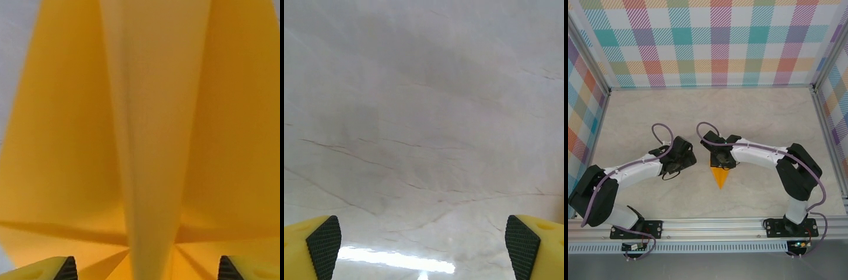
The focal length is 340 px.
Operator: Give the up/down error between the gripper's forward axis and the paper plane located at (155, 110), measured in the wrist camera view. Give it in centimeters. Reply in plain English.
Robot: 2.9 centimeters up in the tool frame.
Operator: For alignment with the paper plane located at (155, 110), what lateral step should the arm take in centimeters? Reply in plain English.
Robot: 0.3 centimeters to the right, roughly.
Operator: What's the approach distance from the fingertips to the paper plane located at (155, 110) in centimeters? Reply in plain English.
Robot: 5.1 centimeters from the fingertips.
